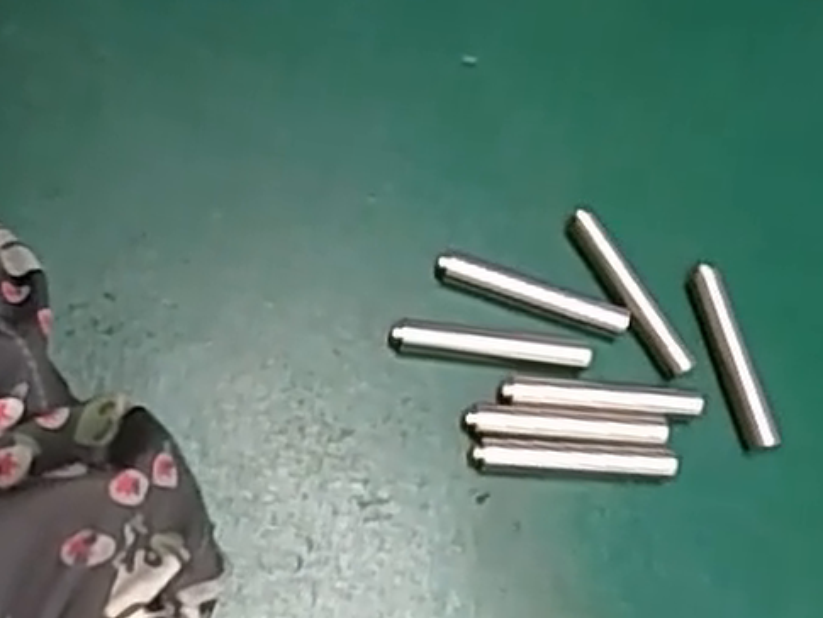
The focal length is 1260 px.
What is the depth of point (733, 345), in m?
0.310
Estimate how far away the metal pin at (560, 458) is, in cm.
30.4
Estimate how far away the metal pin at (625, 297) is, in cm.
31.9
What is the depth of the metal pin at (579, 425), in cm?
30.6
